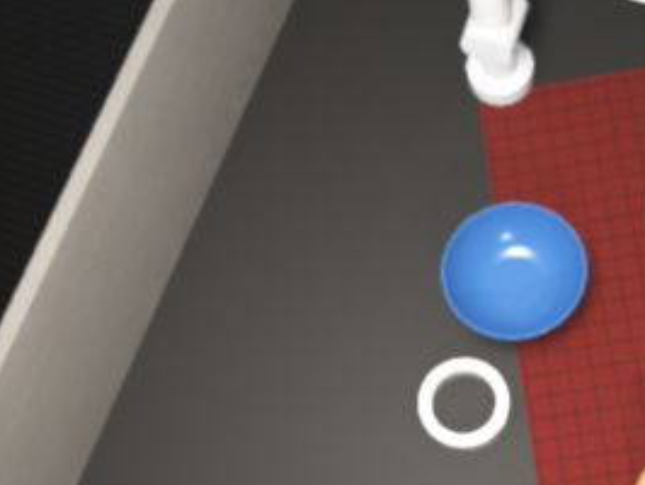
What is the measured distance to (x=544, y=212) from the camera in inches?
58.78

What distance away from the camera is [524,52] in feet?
5.210

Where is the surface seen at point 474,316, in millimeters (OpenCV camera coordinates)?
(173, 84, 1492)

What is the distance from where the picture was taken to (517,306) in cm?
150.6

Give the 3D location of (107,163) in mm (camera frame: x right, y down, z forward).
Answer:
(-221, -81, 1390)

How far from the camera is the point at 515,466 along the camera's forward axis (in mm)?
1444

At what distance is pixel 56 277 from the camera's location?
4.458 ft

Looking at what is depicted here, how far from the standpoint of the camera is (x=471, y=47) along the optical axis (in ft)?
4.938

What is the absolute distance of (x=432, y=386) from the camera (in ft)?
4.830

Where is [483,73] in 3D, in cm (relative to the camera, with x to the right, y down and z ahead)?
(19.4, -20.2, 158.8)

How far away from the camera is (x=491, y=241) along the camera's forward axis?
1530mm

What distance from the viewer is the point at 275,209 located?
5.306ft

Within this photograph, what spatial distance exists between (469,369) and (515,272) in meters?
0.134
